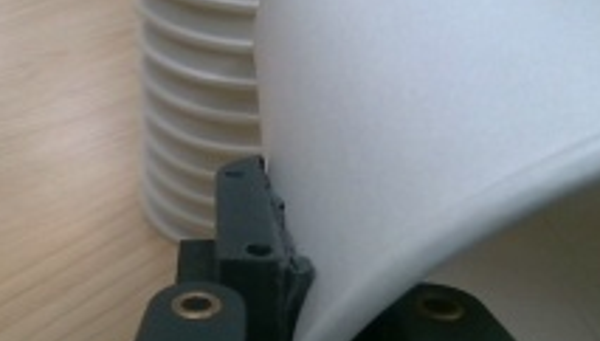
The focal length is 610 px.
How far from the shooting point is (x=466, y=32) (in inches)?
3.39

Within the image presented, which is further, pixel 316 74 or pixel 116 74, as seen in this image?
pixel 116 74

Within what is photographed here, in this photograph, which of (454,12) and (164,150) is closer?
(454,12)

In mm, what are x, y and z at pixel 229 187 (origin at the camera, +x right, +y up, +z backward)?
(-12, -3, -99)

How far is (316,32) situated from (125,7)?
37.8 centimetres

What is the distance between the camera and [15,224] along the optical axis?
256mm

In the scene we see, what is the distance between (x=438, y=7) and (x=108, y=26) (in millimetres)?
376

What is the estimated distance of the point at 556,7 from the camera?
8.5cm

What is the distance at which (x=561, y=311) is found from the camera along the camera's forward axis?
0.543ft

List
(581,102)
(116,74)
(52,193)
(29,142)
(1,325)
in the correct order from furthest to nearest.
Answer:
1. (116,74)
2. (29,142)
3. (52,193)
4. (1,325)
5. (581,102)

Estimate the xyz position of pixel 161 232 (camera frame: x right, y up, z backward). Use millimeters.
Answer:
(-61, -27, -263)

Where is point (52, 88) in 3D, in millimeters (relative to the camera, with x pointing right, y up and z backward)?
(-148, 49, -349)

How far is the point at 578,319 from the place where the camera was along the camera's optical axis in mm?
162

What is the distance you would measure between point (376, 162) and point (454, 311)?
0.80 inches

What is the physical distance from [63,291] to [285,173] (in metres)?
0.165

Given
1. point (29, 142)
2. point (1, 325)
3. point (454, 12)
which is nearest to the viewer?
point (454, 12)

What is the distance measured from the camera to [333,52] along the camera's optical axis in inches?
4.10

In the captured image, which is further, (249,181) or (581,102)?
(249,181)

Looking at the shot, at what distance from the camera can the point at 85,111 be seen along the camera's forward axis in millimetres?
334

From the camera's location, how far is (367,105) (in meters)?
0.088

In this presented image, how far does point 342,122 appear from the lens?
91mm

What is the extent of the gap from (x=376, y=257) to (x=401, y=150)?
0.015 meters
